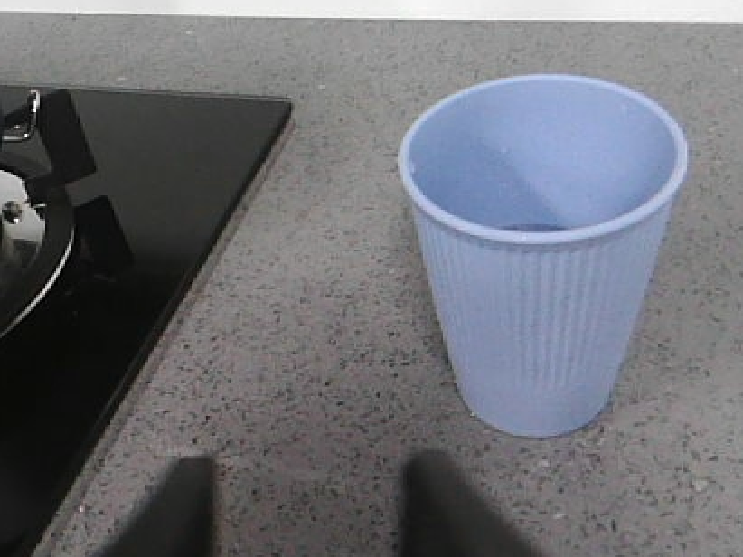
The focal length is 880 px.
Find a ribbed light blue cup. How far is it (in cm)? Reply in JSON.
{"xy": [541, 179], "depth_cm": 31.1}
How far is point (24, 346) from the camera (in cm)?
38.7
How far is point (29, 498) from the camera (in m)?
0.33
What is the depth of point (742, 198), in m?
0.40
